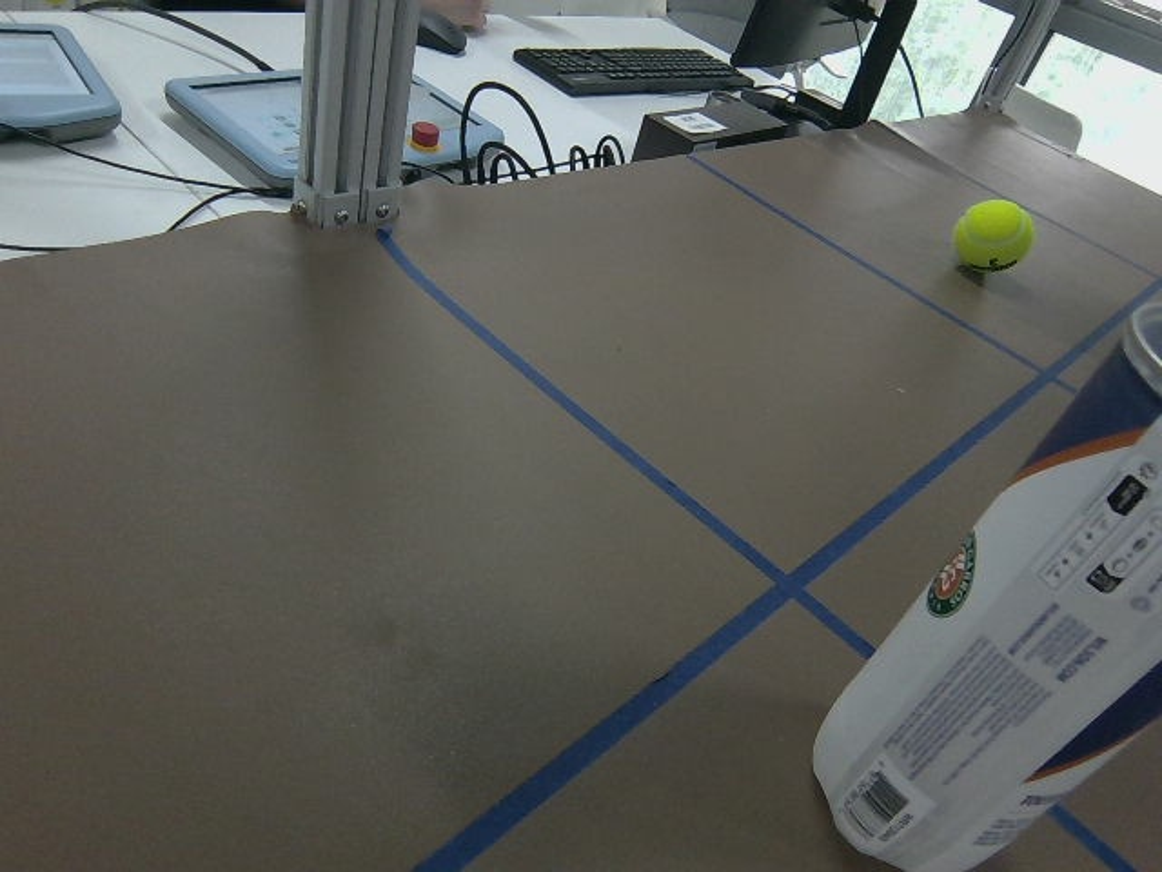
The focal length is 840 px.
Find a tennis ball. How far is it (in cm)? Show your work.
Location: (994, 235)
Edges: (994, 200), (994, 269)
Apparent size = 269 - 200 = 69 px
Actual size ≈ 6.4 cm
Distance from the camera = focal length · actual size / apparent size = 840 · 6.4 / 69 = 77.9 cm
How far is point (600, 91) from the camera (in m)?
1.247
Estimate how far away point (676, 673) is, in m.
0.361
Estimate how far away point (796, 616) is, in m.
0.403
